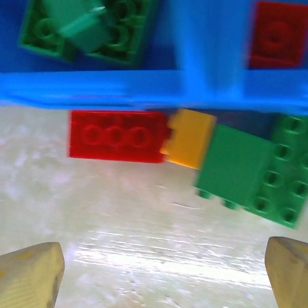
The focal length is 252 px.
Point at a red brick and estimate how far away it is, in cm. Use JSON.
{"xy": [117, 136], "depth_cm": 16.4}
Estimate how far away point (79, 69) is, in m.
0.186
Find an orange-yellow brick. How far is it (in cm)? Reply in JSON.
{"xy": [191, 138], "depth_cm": 14.3}
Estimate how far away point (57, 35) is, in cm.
16.6
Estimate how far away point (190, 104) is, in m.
0.128
